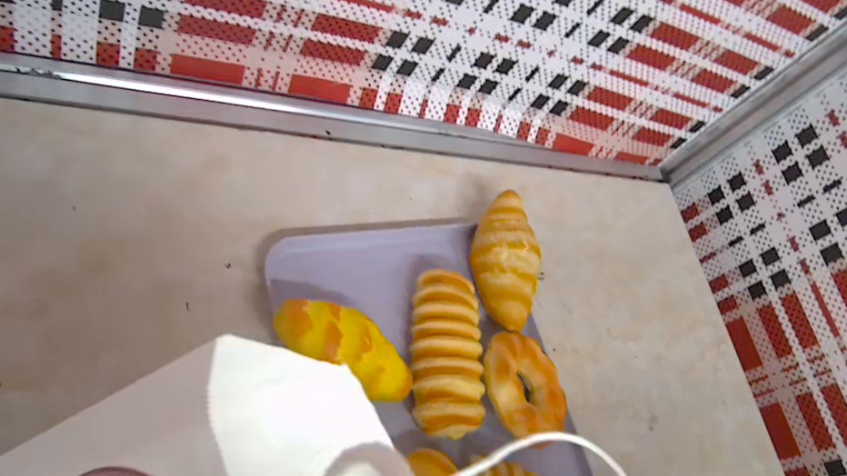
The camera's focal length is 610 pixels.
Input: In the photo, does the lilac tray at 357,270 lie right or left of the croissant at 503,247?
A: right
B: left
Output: B
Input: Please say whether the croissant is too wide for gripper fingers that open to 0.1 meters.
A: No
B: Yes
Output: A
